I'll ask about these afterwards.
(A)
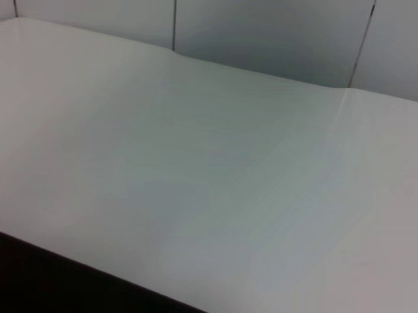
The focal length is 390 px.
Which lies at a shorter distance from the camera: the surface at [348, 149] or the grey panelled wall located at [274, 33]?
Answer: the surface at [348, 149]
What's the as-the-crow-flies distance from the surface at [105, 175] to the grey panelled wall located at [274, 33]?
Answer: about 49.8 cm
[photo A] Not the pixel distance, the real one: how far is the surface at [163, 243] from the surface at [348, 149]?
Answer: about 32.4 cm
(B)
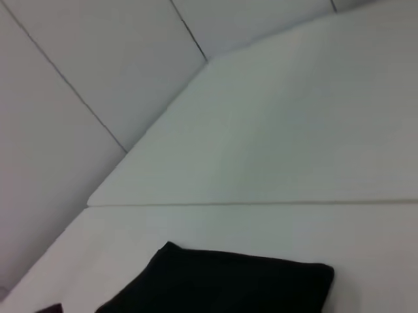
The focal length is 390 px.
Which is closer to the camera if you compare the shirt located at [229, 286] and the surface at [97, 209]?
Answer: the shirt located at [229, 286]
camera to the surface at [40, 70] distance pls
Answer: about 85.0 cm
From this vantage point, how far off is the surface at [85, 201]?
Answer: about 92.1 cm
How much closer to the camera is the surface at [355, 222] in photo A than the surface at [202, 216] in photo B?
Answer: 13.1 cm
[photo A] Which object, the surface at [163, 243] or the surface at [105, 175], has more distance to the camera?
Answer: the surface at [105, 175]
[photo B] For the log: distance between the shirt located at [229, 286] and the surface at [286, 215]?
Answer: about 10.8 cm
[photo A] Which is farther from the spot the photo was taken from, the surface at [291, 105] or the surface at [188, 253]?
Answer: the surface at [291, 105]
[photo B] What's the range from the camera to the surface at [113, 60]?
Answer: about 97.0 cm
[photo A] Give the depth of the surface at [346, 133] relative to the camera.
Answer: about 61.9 cm
